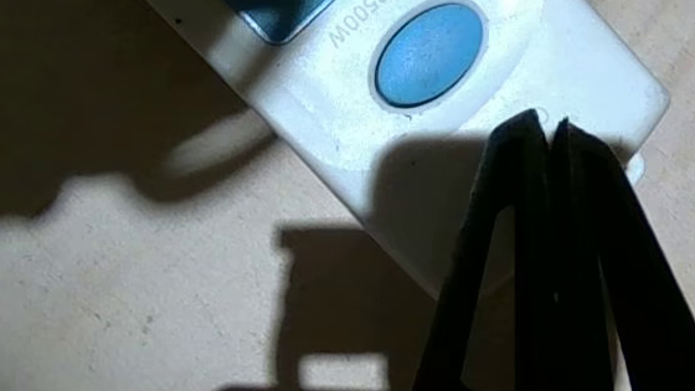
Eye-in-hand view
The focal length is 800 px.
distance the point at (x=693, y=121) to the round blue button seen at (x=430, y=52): 2.6 in
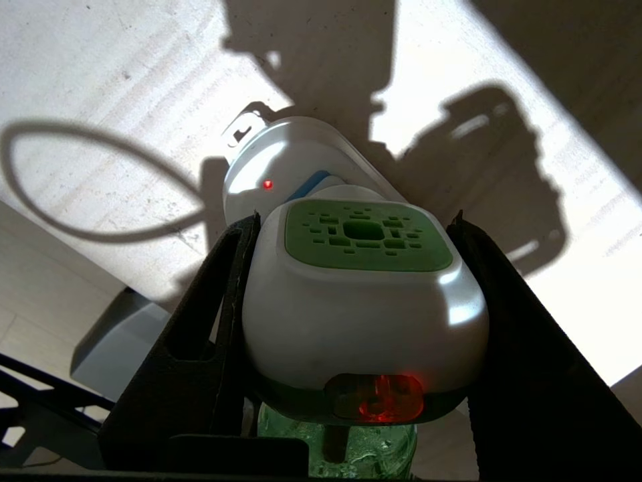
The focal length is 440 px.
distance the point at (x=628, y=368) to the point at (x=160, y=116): 10.9 in
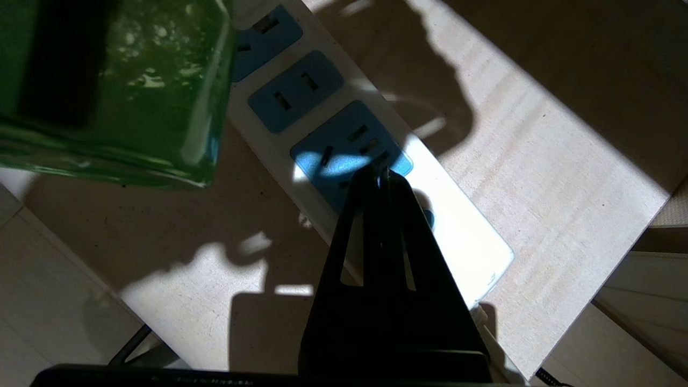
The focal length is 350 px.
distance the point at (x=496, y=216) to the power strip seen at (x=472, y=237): 1.6 in
